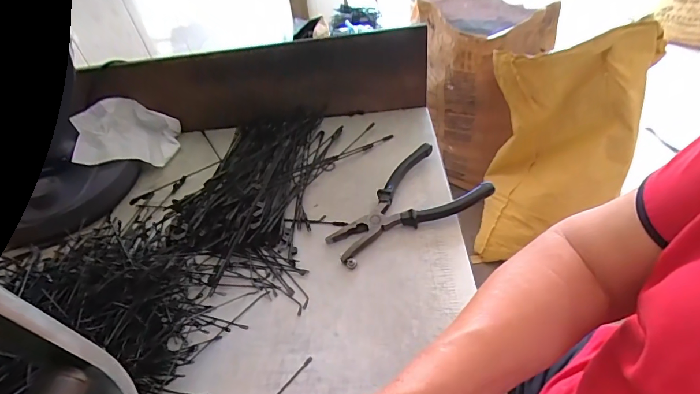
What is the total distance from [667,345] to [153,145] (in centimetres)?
56.6

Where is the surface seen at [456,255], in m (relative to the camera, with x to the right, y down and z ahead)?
(0.104, 0.057, 0.372)

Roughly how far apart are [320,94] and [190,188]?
215mm

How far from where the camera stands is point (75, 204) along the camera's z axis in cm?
44.8

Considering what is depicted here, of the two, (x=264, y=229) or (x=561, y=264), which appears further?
(x=264, y=229)

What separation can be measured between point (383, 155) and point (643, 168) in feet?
5.349

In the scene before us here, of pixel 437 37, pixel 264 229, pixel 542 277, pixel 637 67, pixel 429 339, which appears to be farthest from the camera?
pixel 437 37

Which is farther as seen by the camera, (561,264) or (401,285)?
(401,285)

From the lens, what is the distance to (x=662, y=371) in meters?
0.201

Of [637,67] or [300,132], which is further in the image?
[637,67]

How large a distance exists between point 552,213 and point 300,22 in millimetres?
1748

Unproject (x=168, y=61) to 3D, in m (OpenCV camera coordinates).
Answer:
(-0.244, -0.183, 0.513)

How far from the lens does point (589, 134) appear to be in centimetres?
88.6

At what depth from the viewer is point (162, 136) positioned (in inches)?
21.46

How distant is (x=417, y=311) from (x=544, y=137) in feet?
2.800

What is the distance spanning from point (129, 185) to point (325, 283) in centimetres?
30.3

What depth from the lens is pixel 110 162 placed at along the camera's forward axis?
18.72 inches

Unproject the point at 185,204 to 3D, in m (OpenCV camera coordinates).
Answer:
(-0.183, 0.008, 0.423)

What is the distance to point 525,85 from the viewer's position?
90.2 cm

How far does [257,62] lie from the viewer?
0.509 m

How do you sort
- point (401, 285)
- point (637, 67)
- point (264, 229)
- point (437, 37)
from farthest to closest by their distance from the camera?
point (437, 37)
point (637, 67)
point (264, 229)
point (401, 285)

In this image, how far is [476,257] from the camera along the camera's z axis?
1241 millimetres

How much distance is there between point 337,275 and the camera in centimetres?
37.0
